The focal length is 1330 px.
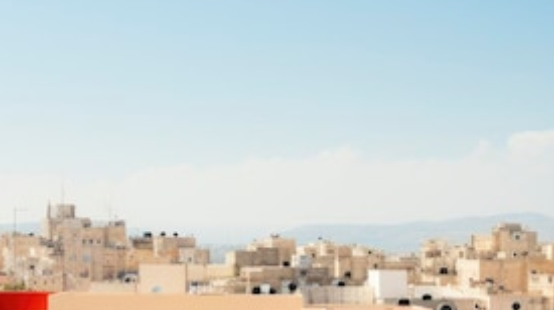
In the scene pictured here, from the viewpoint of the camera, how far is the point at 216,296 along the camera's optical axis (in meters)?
37.1

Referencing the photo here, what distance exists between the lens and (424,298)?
58104 mm

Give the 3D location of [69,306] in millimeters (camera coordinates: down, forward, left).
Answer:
(4198, 36431, 5731)

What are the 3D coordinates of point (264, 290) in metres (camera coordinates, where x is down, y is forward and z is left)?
(6.20, 60.45, 0.55)

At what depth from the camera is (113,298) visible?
3688cm

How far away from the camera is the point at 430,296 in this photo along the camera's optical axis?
59.3 m

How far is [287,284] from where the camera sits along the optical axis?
69.7 m

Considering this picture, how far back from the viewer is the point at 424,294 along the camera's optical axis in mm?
61455

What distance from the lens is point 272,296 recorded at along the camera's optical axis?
37.3m

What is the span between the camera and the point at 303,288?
2391 inches

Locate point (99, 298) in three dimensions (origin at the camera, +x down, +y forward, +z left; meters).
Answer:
(4.01, 36.75, 4.93)

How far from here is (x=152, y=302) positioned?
36811 millimetres
